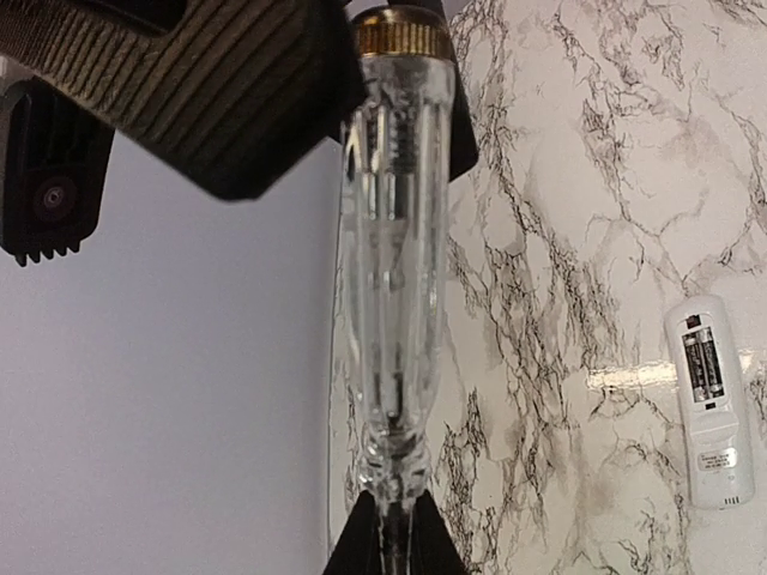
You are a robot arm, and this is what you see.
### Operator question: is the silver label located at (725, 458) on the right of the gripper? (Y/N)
Y

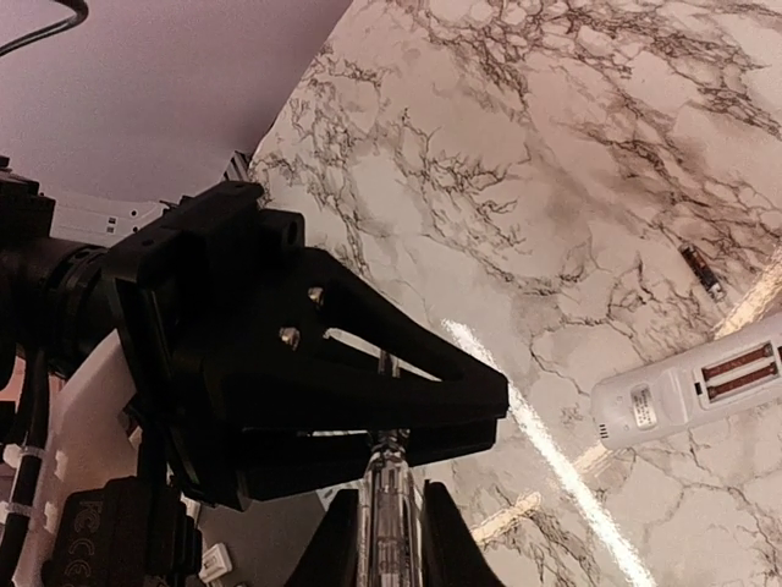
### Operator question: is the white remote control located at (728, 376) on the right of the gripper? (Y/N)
Y

